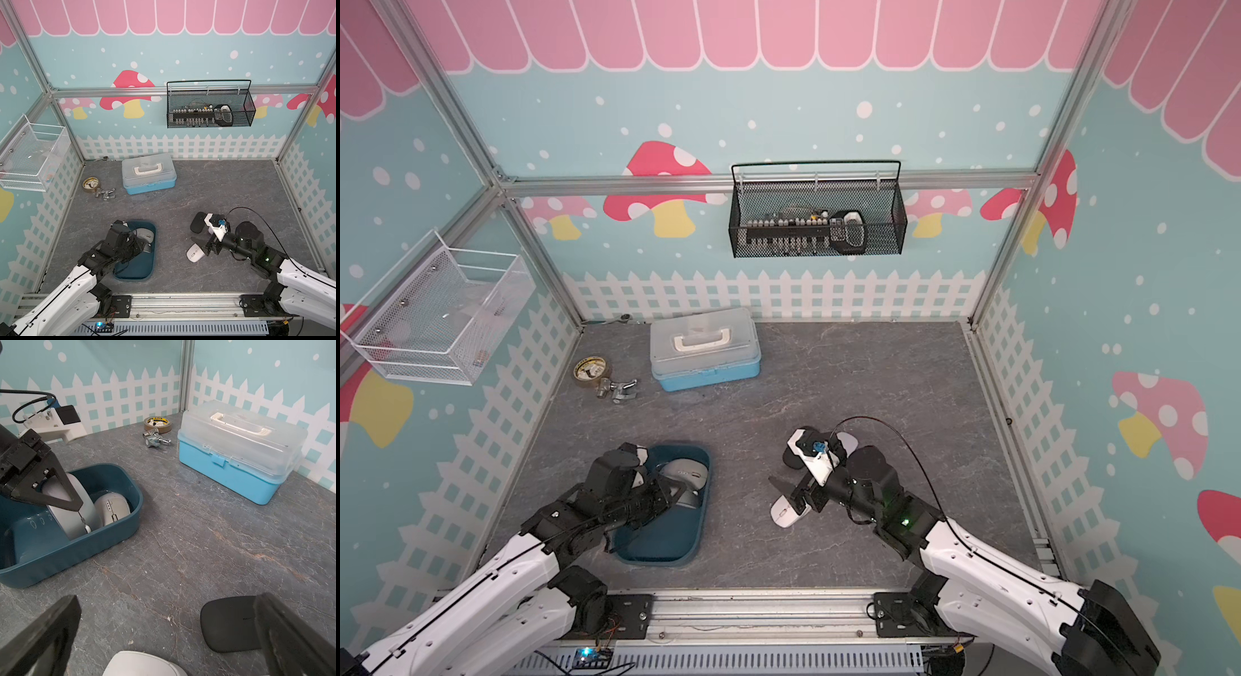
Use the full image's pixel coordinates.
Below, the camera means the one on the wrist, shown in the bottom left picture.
**Would the grey mouse at x=71, y=515 remain out ahead of the end effector after it moves 3 in forward? Yes or no?**
yes

**Would the storage box at x=105, y=531 remain out ahead of the end effector after it moves 3 in forward? Yes or no?**
yes

**right of the claw: the grey mouse at x=71, y=515? Yes or no?**
no

**Is the storage box at x=105, y=531 right of the gripper or left of it? Reply in plain English.**
Left, judging by the image.

